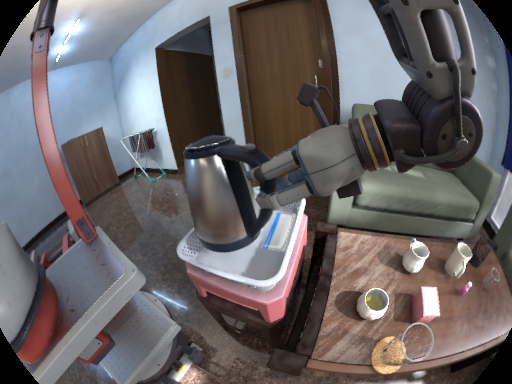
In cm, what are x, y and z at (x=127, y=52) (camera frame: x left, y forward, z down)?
(232.4, 180.7, -252.2)

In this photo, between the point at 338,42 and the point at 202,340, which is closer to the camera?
the point at 202,340

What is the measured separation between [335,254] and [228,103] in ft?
5.763

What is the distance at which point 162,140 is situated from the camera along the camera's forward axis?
95.56 inches

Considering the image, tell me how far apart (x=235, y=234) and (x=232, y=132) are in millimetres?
1721

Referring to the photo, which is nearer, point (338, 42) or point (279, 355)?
point (279, 355)

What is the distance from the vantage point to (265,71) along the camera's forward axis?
1478 mm

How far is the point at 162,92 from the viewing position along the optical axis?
6.593ft

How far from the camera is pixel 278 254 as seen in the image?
0.437 m

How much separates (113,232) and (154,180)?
129.6cm

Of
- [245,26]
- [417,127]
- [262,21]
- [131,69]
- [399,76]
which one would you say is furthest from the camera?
[131,69]

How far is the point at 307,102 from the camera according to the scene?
0.555 feet

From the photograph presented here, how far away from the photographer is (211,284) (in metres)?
0.378

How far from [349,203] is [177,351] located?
1.164m

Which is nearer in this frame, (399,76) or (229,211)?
(229,211)

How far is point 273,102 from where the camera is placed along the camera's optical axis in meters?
1.625

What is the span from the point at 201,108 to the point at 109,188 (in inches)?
91.81

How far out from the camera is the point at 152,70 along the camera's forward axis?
183.4 cm

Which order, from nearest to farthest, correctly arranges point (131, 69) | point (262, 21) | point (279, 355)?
point (279, 355) → point (262, 21) → point (131, 69)

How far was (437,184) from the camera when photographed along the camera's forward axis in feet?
2.253

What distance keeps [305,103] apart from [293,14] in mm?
1851

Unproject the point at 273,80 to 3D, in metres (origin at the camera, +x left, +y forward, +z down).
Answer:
(-0.175, 1.501, -1.118)

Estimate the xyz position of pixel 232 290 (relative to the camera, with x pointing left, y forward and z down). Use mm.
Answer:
(54, 357, 227)
